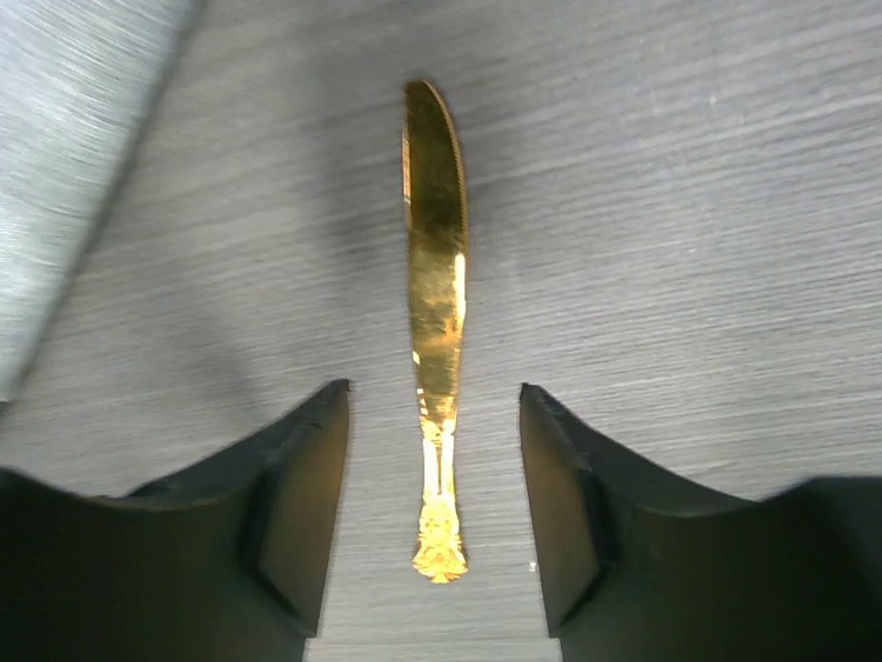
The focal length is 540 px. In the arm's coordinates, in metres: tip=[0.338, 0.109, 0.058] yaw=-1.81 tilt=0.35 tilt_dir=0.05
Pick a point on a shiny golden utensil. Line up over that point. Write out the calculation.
Shiny golden utensil: at (436, 213)
Going straight down, the gripper lands at: (446, 329)
Error right in the image ≈ -0.004 m
Error up in the image ≈ 0.040 m
Image right, in the arm's axes = (cos(yaw), sin(yaw)) = (cos(-1.81), sin(-1.81)) = (-0.237, -0.972)
Image up, in the arm's axes = (-sin(yaw), cos(yaw)) = (0.972, -0.237)
Move = error right × image right + error up × image up = -0.004 × (-0.237, -0.972) + 0.040 × (0.972, -0.237) = (0.040, -0.006) m
Goal = tip + move = (0.338, 0.109) + (0.040, -0.006) = (0.378, 0.103) m
Length of the move = √(0.040² + (-0.006)²) = 0.040 m
Already lined up (within 0.02 m)? 0.040 ≥ 0.02, so no
